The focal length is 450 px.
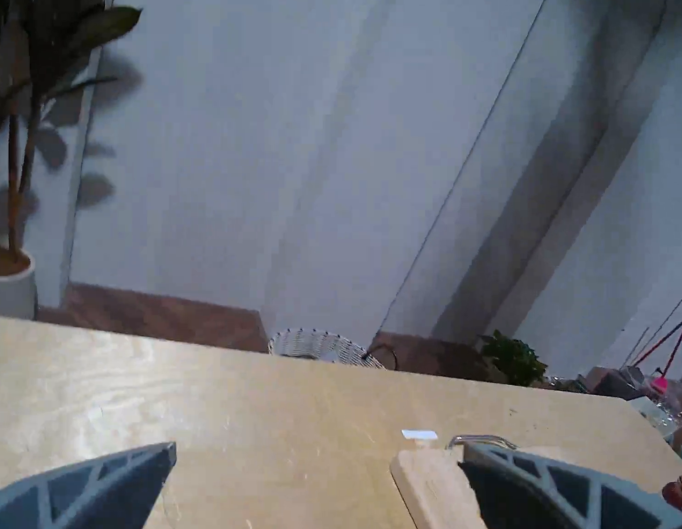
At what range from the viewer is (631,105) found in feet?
6.471

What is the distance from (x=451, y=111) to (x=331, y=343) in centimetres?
91.9

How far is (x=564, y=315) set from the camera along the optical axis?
2.363 metres

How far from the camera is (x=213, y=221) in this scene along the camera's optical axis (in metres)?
1.729

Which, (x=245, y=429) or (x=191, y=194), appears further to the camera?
(x=191, y=194)

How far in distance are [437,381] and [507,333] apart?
1.945m

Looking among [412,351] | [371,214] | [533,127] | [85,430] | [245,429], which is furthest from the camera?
[412,351]

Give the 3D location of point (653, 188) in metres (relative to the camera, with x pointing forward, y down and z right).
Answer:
(2.103, -0.398, 1.537)

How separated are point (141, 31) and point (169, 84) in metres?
0.181

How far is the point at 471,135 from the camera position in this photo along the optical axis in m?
1.682

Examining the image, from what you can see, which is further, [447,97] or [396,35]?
[447,97]

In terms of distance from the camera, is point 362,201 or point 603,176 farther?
point 603,176

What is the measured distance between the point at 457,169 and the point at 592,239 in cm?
91.7

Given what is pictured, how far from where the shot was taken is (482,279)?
2.316m

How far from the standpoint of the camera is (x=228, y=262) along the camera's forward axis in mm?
1829

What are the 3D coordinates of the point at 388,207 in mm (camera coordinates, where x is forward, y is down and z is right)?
(1726, -221, 183)

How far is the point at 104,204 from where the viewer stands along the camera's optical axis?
1571 millimetres

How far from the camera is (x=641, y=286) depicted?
2.457m

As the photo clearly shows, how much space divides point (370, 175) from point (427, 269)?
0.707 metres

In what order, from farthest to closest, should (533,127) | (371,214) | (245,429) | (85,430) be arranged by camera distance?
(533,127) → (371,214) → (245,429) → (85,430)

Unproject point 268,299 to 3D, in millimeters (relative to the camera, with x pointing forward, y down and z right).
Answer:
(1870, 140, -305)

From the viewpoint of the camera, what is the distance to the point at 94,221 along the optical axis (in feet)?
5.210

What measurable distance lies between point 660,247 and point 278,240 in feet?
6.852
